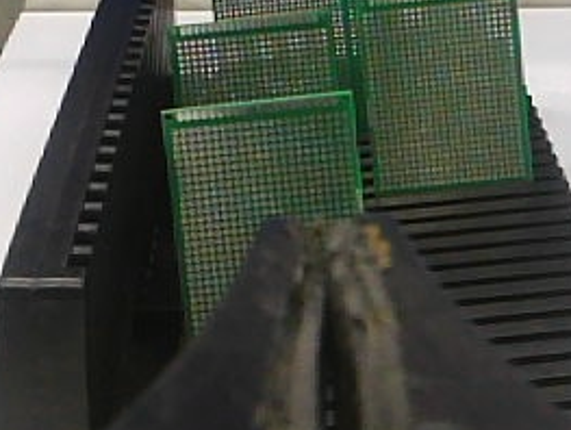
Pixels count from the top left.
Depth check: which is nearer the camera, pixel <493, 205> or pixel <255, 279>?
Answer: pixel <255, 279>
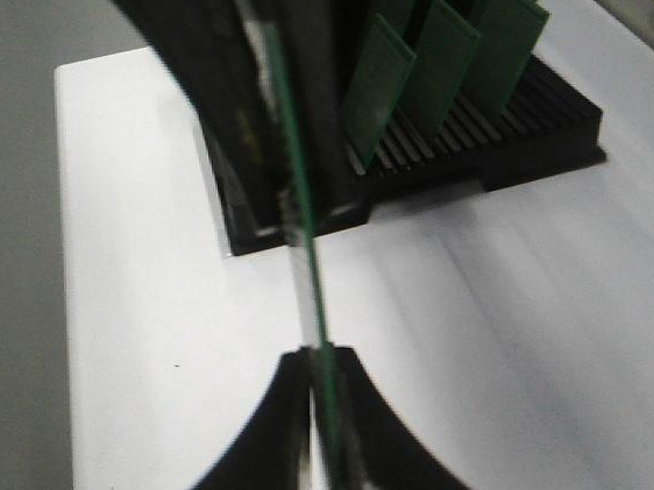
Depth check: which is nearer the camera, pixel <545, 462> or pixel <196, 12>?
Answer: pixel <196, 12>
